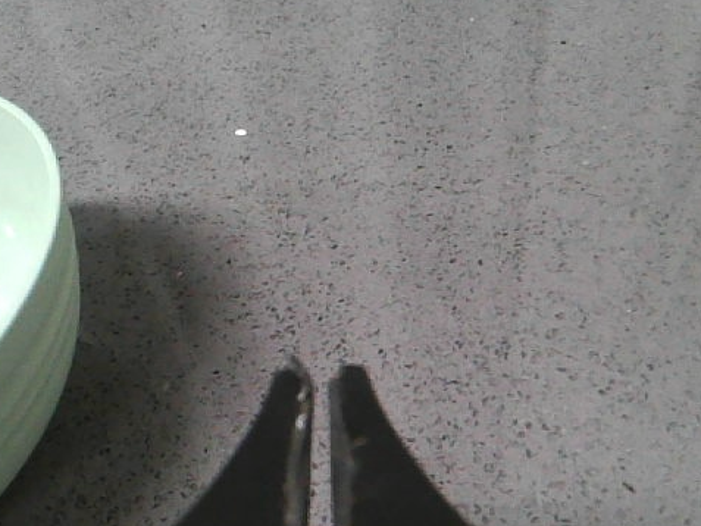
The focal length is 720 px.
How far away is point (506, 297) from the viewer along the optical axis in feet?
0.95

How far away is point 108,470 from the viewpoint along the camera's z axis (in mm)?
255

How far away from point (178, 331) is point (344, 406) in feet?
0.68

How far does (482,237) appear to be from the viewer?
1.031ft

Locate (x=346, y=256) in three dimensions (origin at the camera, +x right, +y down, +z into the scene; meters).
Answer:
(-0.002, -0.003, 0.314)

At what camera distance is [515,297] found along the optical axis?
29.1 centimetres

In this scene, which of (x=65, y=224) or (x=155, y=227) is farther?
(x=155, y=227)

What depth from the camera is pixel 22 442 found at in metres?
0.21

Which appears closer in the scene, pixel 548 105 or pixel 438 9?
pixel 548 105

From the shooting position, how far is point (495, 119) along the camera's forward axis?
0.37 m

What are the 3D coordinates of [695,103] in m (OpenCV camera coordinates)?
(0.169, -0.078, 0.361)

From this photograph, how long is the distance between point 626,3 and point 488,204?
191 mm

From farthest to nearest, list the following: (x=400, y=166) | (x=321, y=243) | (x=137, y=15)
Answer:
1. (x=137, y=15)
2. (x=400, y=166)
3. (x=321, y=243)

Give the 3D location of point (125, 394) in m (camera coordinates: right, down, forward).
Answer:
(-0.086, 0.050, 0.276)

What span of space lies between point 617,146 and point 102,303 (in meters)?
0.25

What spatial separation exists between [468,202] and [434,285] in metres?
0.05

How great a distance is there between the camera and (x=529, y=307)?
287 millimetres

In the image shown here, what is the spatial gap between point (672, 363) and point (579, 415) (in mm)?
41

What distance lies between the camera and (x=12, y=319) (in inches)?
7.07

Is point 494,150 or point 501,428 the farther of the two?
point 494,150

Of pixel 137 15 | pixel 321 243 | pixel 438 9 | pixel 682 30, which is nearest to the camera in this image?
pixel 321 243

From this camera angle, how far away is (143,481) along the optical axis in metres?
0.25

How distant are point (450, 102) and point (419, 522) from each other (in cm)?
33.0
